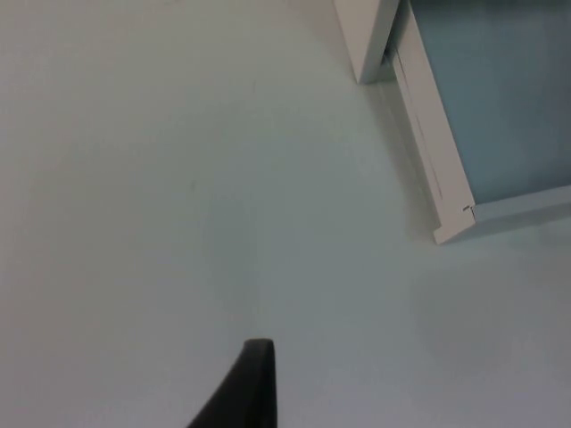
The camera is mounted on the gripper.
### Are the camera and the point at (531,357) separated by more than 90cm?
No

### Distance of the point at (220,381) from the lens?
The camera's distance to the point at (220,381) comes out to 38.4cm.

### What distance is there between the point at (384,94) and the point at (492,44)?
The point at (384,94) and the point at (492,44) sit about 10.0cm from each other.

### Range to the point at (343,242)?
From where the picture was taken, the point at (343,242) is about 42.4cm away.

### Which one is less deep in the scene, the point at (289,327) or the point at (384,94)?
Between the point at (289,327) and the point at (384,94), the one closer to the camera is the point at (289,327).

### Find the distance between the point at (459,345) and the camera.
In camera coordinates, the point at (459,345) has a depth of 40.0cm.

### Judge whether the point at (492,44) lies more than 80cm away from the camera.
No

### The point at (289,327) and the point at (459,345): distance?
Going straight from the point at (289,327) to the point at (459,345) covers 12.4cm.

